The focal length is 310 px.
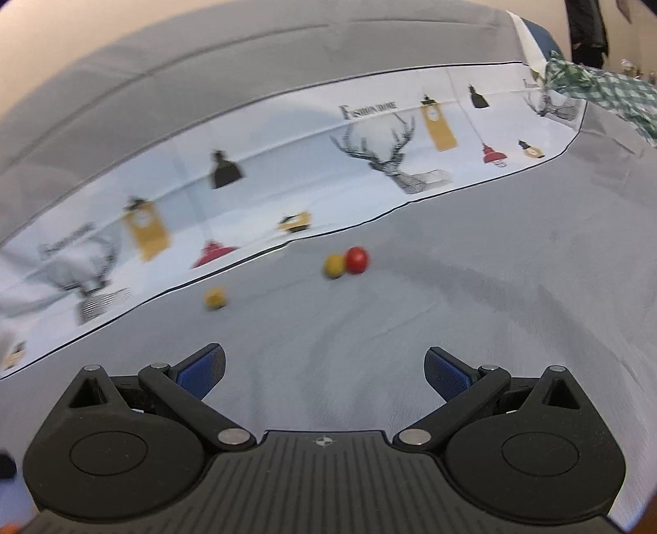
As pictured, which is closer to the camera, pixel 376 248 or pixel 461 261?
pixel 461 261

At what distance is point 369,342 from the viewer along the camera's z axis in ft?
0.957

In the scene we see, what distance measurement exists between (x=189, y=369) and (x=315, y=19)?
24.41 inches

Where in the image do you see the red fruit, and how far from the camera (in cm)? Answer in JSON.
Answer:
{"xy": [356, 259], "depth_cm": 37.1}

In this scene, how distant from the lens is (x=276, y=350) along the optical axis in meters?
0.305

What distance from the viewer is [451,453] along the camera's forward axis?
0.050 m

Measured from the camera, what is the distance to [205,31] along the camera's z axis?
1.237 ft

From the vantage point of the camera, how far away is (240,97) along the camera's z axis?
0.441 meters

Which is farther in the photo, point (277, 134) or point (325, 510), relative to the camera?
point (277, 134)

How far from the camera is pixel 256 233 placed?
19.09 inches

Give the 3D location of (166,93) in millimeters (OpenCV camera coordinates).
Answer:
(-264, -304, 395)

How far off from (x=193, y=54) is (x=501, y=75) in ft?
2.451

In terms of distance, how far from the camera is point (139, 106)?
1.265 ft

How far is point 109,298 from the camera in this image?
0.423 metres

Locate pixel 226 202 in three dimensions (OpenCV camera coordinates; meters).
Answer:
(-0.171, -0.126, 0.501)

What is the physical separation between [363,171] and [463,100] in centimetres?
33.0

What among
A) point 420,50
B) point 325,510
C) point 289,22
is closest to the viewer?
point 325,510

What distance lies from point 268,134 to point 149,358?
39.4 centimetres

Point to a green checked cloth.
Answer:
(607,88)
